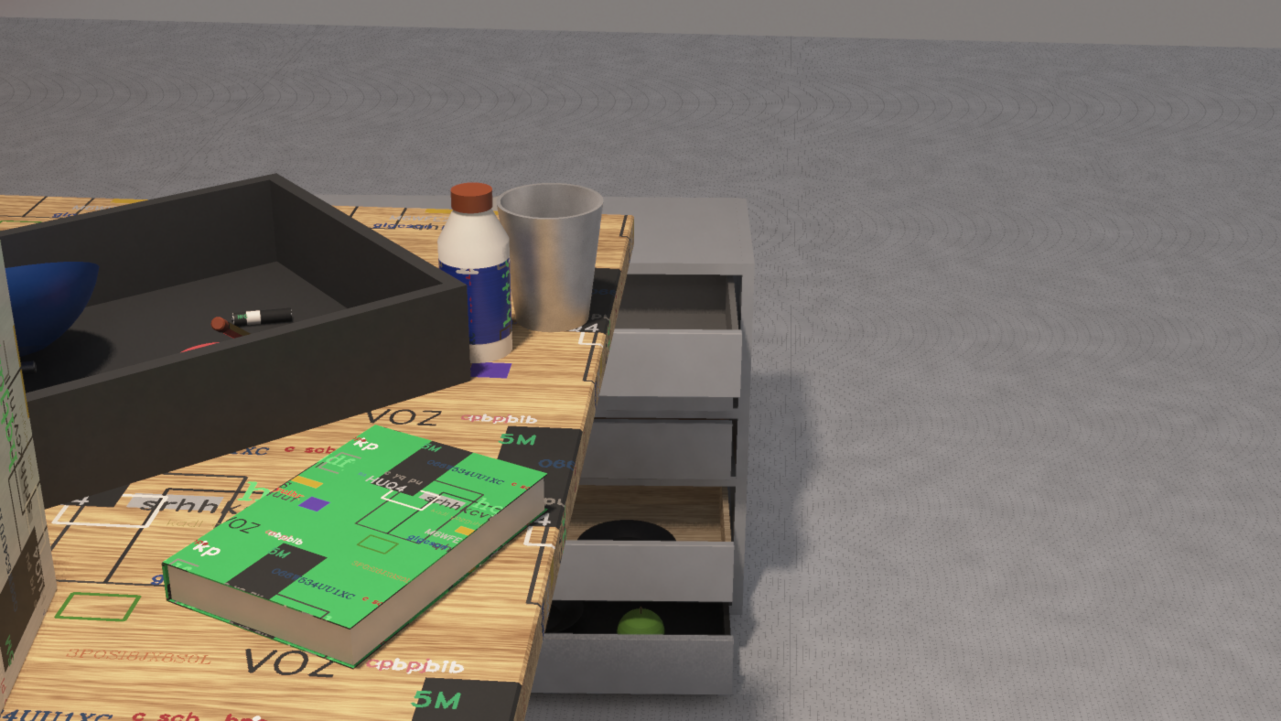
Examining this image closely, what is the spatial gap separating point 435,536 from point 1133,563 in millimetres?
1864

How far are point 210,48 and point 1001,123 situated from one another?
2439 mm

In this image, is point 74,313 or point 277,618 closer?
point 277,618

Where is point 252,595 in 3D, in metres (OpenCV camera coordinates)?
(-0.213, 0.128, 0.940)

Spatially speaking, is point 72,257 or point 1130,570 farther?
point 1130,570

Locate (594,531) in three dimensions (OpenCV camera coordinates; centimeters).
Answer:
(-6.6, 24.2, 243.6)

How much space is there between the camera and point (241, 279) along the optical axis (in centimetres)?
140.3

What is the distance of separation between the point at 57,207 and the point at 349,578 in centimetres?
76.4

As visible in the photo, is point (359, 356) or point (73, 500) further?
point (359, 356)

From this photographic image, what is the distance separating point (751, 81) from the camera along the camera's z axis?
5.03 meters

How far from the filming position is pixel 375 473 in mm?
1059

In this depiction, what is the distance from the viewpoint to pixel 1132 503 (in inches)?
109.88

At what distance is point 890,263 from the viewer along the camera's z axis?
3.74 metres

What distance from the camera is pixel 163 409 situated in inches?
43.16

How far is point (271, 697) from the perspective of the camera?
0.90 metres

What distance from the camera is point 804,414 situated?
3.08 metres

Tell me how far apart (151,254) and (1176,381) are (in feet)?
7.58
